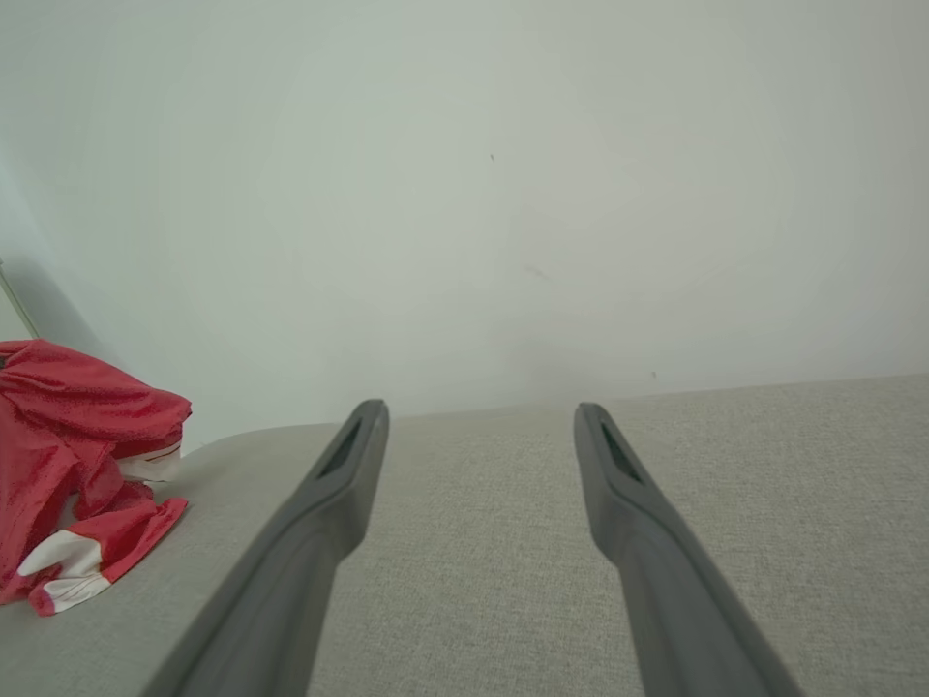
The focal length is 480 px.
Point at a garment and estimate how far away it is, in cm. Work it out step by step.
Location: (39, 429)
Edge pixels: (32, 605), (71, 350)
Size in pixels = sqrt((71 - 32)^2 + (605 - 350)^2) = 258 px
Real size ≈ 20.9 cm
Distance from the camera = focal length * real size / size in pixels = 480 * 20.9 / 258 = 38.9 cm
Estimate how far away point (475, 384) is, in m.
0.765
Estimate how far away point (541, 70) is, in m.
0.557
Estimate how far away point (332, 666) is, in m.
0.233
